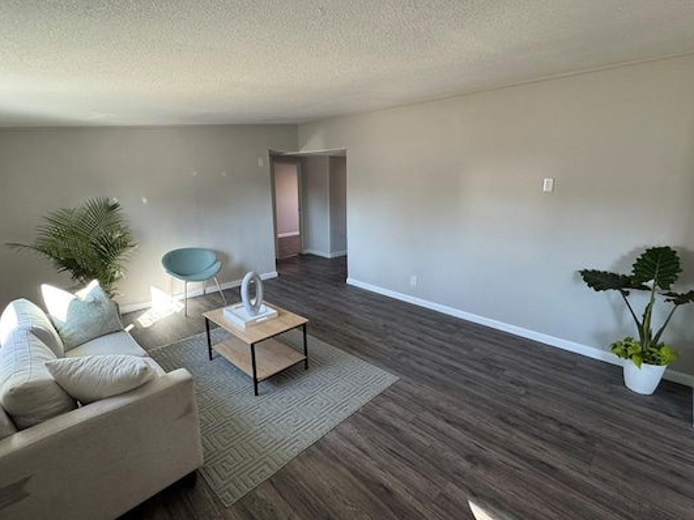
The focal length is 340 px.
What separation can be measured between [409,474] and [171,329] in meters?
2.99

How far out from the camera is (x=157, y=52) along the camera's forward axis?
167cm

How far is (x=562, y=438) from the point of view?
2.16 meters

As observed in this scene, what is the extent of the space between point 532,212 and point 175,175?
167 inches

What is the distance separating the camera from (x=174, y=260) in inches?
175

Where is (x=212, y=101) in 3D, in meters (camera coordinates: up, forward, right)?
(1.34, 2.84, -1.12)

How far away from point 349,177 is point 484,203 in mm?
1980

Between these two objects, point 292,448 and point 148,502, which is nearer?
point 148,502

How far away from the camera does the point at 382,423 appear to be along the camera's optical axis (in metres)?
2.34

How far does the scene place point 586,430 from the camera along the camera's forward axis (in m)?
2.22

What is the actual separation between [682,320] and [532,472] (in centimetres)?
186

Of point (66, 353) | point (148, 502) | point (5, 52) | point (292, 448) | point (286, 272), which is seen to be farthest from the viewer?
point (286, 272)

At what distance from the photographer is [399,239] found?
4381 millimetres

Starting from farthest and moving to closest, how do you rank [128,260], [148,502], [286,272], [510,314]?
[286,272] > [128,260] > [510,314] > [148,502]

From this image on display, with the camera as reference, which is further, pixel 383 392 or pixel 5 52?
pixel 383 392

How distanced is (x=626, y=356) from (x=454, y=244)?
6.00 ft

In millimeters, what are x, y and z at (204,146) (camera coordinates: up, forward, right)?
(1536, 4586, -1909)

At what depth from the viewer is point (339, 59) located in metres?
1.99

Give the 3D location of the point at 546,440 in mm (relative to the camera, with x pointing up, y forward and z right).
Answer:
(-1157, 2148, 1289)

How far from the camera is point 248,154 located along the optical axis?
16.4ft

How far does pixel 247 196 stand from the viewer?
5098mm

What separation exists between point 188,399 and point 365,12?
2033 mm

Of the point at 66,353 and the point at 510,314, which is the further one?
the point at 510,314
